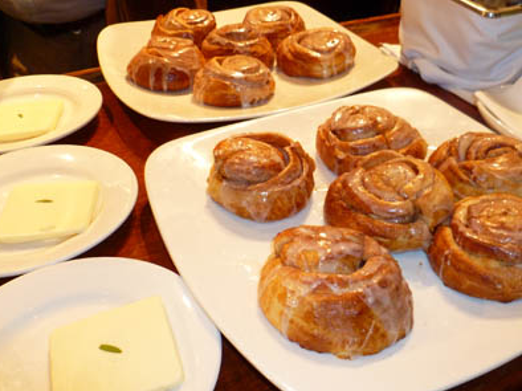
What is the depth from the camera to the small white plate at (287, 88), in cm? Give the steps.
Edge pixels: (107, 85), (380, 49)
Physical size across the view ≈ 38.1 cm
Size in the image = sqrt((380 - 107)^2 + (85 - 49)^2) = 275 px
Focal length ≈ 540 px
Depth = focal length * physical size / size in the image = 540 * 38.1 / 275 = 74.8 cm
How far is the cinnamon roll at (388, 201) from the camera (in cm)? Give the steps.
Edge pixels: (337, 177), (442, 222)
Physical size across the view ≈ 9.7 cm
Size in the image = sqrt((442 - 337)^2 + (222 - 177)^2) = 114 px
Depth = focal length * physical size / size in the image = 540 * 9.7 / 114 = 45.9 cm
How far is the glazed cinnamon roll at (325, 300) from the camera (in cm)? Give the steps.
Edge pixels: (257, 293), (412, 293)
Physical size across the view ≈ 10.7 cm
Size in the image = 412 - 257 = 155 px
Depth = focal length * physical size / size in the image = 540 * 10.7 / 155 = 37.3 cm
